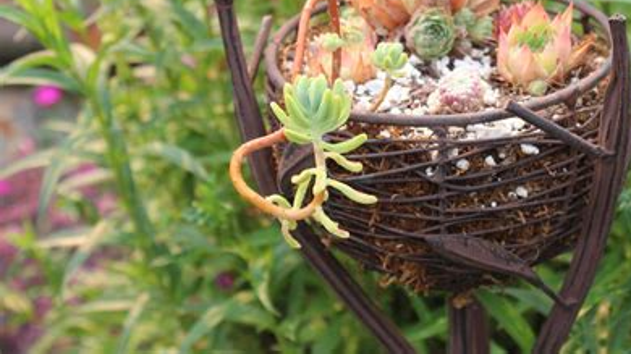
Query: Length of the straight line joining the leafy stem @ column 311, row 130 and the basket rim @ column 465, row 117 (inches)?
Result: around 3.1 inches
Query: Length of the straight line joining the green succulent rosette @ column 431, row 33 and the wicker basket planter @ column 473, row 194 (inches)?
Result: around 3.8 inches
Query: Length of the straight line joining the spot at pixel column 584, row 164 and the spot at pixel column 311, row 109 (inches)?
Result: around 6.5 inches
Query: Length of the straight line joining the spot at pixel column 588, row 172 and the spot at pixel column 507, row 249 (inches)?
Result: around 2.3 inches
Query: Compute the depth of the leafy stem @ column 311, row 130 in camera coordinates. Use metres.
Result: around 0.757 metres
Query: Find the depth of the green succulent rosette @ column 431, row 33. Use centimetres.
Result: around 85.4 centimetres
